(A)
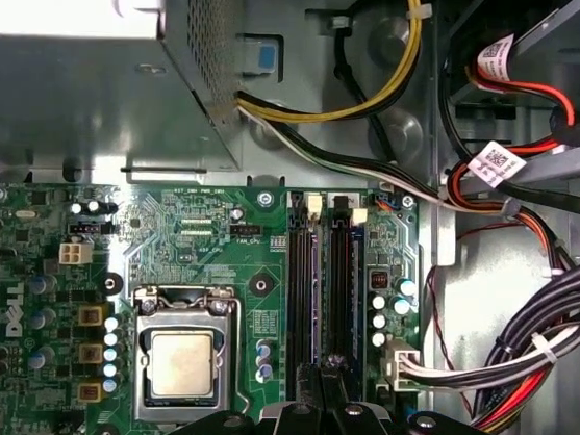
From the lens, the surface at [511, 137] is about 221 mm away.
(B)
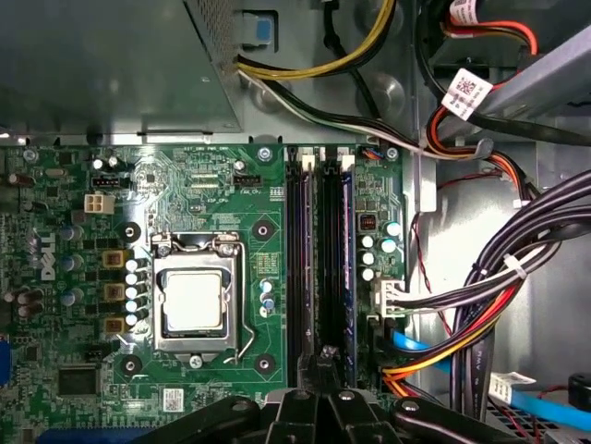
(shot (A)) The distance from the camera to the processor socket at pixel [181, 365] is 200 mm.
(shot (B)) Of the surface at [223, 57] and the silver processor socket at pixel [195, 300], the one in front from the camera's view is the surface at [223, 57].
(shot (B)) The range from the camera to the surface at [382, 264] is 205 mm.
